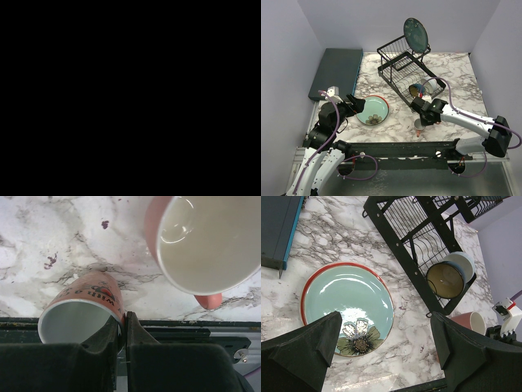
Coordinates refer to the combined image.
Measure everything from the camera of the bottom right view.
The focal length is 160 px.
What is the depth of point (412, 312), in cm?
48.8
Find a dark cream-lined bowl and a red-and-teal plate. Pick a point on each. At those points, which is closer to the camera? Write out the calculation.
Dark cream-lined bowl: at (446, 279), depth ~ 52.3 cm
Red-and-teal plate: at (342, 298), depth ~ 35.2 cm
Comparison: 35.2 < 52.3
Closer: red-and-teal plate
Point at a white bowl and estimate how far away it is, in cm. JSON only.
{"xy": [463, 261], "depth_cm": 51.9}
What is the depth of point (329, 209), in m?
0.42
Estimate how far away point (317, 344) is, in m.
0.11
